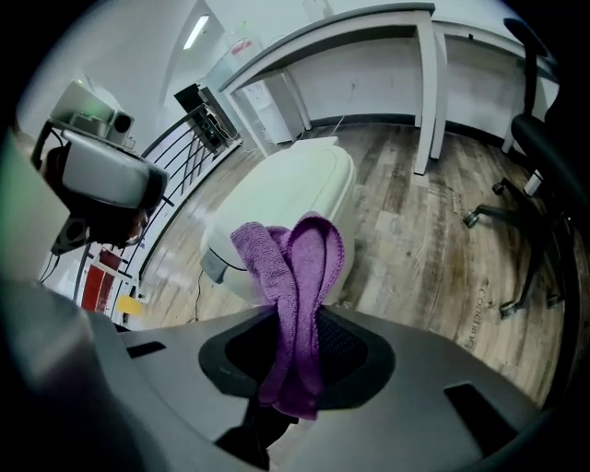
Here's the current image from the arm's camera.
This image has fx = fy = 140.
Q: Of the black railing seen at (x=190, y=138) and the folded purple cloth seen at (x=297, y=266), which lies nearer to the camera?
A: the folded purple cloth
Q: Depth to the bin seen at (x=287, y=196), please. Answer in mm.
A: 173 millimetres
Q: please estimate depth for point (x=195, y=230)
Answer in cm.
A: 117.0 centimetres
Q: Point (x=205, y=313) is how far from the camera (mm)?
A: 631 millimetres
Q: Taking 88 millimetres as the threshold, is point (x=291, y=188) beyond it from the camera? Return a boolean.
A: true
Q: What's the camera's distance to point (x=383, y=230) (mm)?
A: 497 millimetres
